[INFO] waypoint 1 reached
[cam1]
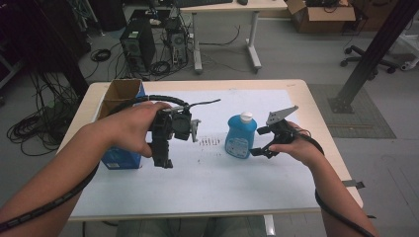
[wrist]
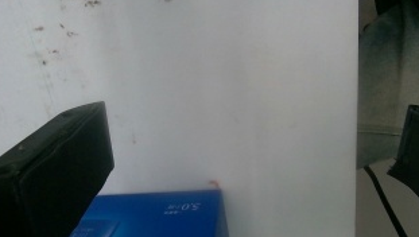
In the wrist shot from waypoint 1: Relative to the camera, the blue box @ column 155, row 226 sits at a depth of 269 mm.
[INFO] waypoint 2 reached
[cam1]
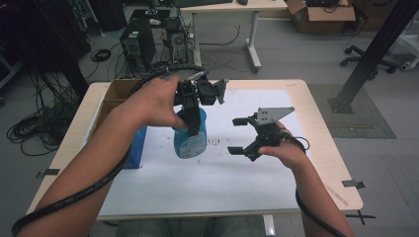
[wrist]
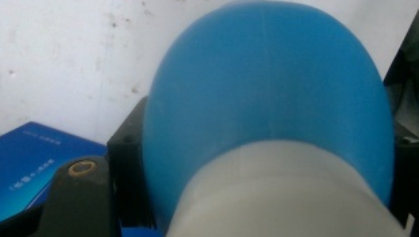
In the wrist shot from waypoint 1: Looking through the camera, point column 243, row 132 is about 289 mm away.
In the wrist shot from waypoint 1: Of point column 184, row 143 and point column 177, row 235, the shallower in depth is point column 177, row 235.
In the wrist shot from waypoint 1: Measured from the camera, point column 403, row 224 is 1059 mm away.
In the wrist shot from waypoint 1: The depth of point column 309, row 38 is 251 mm.
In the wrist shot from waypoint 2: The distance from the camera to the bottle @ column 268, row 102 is 77 mm.
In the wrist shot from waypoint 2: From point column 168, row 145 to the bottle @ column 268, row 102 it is 31 mm.
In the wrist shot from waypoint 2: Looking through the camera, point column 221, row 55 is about 84 mm away.
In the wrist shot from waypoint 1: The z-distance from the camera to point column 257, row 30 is 253 mm.
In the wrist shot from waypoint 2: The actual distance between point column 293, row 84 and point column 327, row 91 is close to 10 mm.
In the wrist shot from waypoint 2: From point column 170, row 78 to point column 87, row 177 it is 36 mm.
